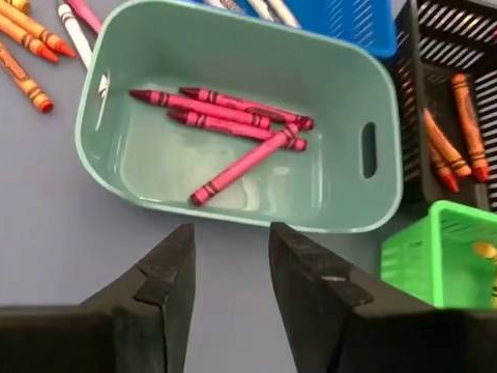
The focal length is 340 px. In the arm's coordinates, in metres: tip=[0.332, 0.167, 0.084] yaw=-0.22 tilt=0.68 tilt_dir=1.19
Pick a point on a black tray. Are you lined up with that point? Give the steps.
Black tray: at (467, 93)
Where the gripper would land if it went straight down: (200, 267)
Offset right in the picture ≈ 0.208 m
Offset up in the picture ≈ 0.136 m
Picture right, in the arm's axes = (cos(yaw), sin(yaw)) = (cos(-0.22), sin(-0.22)) = (0.976, -0.218)
Picture up, in the arm's axes = (-sin(yaw), cos(yaw)) = (0.218, 0.976)
Move = offset right · picture right + offset up · picture up = 0.208 · (0.976, -0.218) + 0.136 · (0.218, 0.976) = (0.233, 0.087) m
Target = tip + move = (0.332, 0.167) + (0.233, 0.087) = (0.565, 0.254) m
Distance to move = √(0.233² + 0.087²) = 0.249 m
Lined up (within 0.02 m)? 0.249 ≥ 0.02, so no
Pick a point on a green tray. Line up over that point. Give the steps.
Green tray: at (484, 258)
Where the gripper would land if it went straight down: (200, 267)
Offset right in the picture ≈ 0.180 m
Offset up in the picture ≈ 0.007 m
Picture right, in the arm's axes = (cos(yaw), sin(yaw)) = (cos(-0.22), sin(-0.22)) = (0.976, -0.218)
Picture up, in the arm's axes = (-sin(yaw), cos(yaw)) = (0.218, 0.976)
Move = offset right · picture right + offset up · picture up = 0.180 · (0.976, -0.218) + 0.007 · (0.218, 0.976) = (0.177, -0.032) m
Target = tip + move = (0.332, 0.167) + (0.177, -0.032) = (0.509, 0.135) m
Distance to move = √(0.177² + (-0.032)²) = 0.180 m
Lined up before moving (within 0.02 m)? 0.180 ≥ 0.02, so no
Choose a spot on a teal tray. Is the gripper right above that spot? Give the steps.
Teal tray: at (233, 114)
Where the gripper would land if it went straight down: (200, 267)
Offset right in the picture ≈ 0.019 m
Offset up in the picture ≈ 0.095 m
Picture right, in the arm's axes = (cos(yaw), sin(yaw)) = (cos(-0.22), sin(-0.22)) = (0.976, -0.218)
Picture up, in the arm's axes = (-sin(yaw), cos(yaw)) = (0.218, 0.976)
Move = offset right · picture right + offset up · picture up = 0.019 · (0.976, -0.218) + 0.095 · (0.218, 0.976) = (0.039, 0.089) m
Target = tip + move = (0.332, 0.167) + (0.039, 0.089) = (0.371, 0.256) m
Distance to move = √(0.039² + 0.089²) = 0.097 m
Lined up (within 0.02 m)? 0.097 ≥ 0.02, so no
